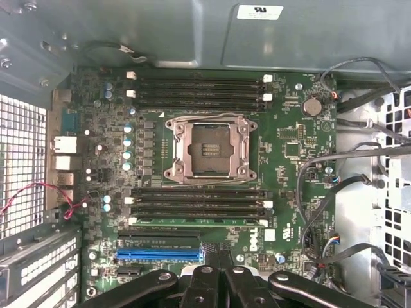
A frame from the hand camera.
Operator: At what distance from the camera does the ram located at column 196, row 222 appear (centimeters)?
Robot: 27.0cm
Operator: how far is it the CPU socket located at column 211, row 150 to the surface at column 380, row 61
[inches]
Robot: 7.8in
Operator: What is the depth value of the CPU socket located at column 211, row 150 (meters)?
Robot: 0.285m
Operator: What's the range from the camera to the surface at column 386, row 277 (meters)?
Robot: 0.243m
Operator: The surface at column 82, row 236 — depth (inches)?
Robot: 11.2in
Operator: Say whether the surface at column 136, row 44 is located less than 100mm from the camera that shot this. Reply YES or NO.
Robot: NO
